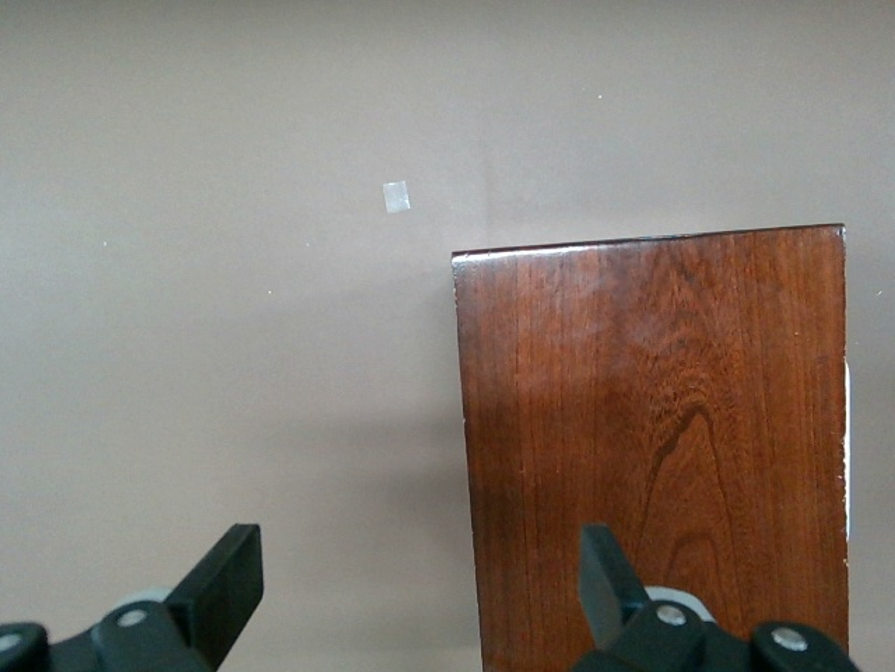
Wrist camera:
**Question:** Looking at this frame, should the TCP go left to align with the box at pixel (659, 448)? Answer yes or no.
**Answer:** no

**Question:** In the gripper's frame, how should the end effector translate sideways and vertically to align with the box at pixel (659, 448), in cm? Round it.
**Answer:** right 15 cm, down 3 cm

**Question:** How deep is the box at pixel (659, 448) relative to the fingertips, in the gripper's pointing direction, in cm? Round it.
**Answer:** 20 cm

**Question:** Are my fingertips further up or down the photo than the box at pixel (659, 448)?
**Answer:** down

